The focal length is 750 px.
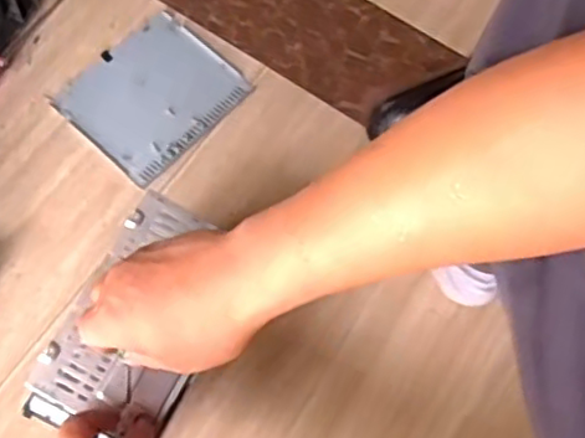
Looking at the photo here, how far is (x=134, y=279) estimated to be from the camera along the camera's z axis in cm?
40.6

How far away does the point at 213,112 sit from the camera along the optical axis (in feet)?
2.820

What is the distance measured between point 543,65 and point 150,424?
1.213 ft

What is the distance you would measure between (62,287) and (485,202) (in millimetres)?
547

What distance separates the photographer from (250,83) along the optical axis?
2.871 ft

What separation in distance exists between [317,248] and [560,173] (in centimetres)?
11.3

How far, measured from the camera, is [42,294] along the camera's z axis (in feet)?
2.496

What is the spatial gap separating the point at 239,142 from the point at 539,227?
0.540 m

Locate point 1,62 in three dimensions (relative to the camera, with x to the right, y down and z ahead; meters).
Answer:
(-0.331, -0.178, 0.839)

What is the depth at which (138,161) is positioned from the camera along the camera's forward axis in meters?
0.827

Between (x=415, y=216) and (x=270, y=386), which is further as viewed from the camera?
(x=270, y=386)

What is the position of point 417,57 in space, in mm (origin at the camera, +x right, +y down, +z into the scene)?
(148, -192, 913)

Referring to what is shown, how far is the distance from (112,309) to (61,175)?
17.46 inches

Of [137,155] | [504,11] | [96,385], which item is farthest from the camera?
[137,155]

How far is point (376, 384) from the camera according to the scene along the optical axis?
74.3 centimetres

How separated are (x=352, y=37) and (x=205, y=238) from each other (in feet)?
1.833

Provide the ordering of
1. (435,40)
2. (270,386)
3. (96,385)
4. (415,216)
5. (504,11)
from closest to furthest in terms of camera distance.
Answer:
(415,216) < (504,11) < (96,385) < (270,386) < (435,40)

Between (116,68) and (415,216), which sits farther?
(116,68)

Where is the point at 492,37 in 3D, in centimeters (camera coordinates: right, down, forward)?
(10.9, -9.9, 42.4)

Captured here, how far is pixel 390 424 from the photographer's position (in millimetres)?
743

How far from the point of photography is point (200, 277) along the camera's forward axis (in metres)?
0.394

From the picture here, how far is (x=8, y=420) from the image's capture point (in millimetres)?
704

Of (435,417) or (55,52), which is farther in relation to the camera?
(55,52)
